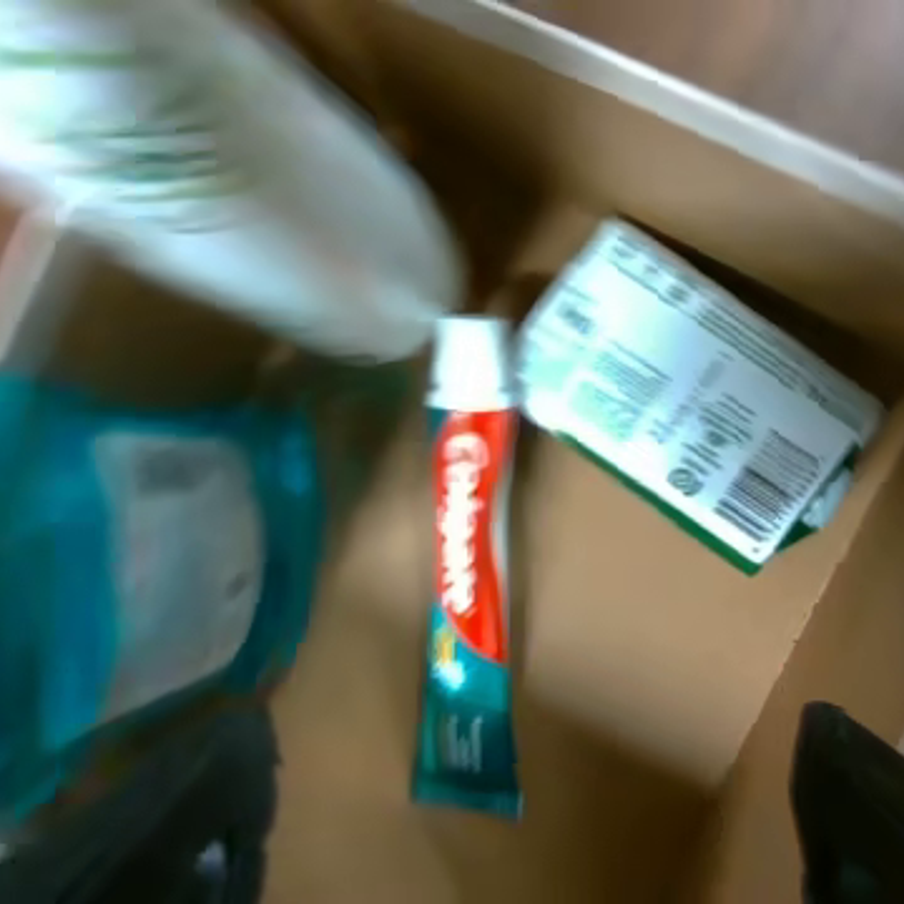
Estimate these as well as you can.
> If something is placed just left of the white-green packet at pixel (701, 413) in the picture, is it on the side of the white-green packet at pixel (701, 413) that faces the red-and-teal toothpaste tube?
Yes.
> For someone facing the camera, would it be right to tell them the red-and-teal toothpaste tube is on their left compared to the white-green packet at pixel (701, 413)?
No.
